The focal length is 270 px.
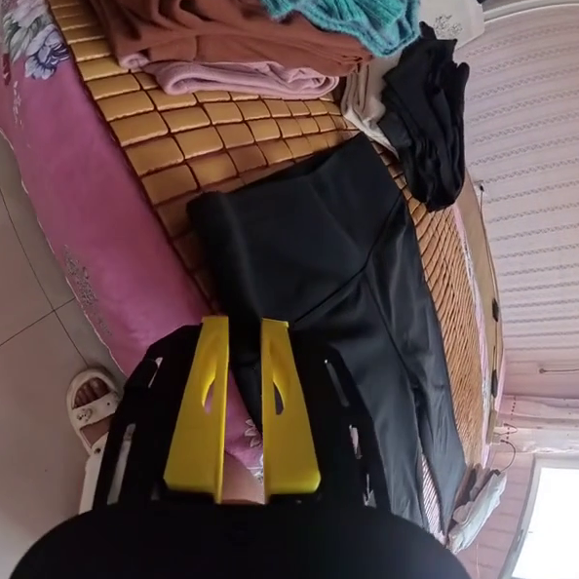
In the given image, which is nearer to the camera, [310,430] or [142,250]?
[310,430]

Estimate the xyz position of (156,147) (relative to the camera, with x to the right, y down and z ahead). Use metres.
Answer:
(-0.095, -0.109, 0.175)

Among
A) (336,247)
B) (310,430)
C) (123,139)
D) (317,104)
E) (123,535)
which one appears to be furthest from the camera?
(317,104)

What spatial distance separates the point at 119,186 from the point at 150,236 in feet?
0.15

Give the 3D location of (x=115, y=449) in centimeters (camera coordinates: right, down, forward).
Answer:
(-4.6, 4.3, 5.6)

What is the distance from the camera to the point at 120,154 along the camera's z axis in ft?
0.52

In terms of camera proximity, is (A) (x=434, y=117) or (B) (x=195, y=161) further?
(A) (x=434, y=117)

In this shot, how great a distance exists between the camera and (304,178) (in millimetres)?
245

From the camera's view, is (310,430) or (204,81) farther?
(204,81)

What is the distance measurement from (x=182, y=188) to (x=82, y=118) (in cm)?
10.1

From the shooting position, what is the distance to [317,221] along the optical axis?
0.24m

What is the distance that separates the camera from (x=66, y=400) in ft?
1.57

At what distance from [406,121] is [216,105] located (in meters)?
0.31

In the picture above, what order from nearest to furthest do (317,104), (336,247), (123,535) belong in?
(123,535) → (336,247) → (317,104)

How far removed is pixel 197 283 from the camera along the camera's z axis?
0.18 m

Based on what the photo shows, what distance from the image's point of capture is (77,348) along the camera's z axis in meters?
0.53

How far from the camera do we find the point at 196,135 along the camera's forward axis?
0.660 ft

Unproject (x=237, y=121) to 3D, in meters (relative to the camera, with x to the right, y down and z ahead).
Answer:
(-0.045, -0.163, 0.235)

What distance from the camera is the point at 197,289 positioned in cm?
18.2

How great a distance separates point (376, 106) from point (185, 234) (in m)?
0.37

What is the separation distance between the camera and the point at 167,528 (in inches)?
1.48

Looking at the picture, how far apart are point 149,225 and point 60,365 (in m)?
0.59

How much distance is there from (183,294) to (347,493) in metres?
0.16
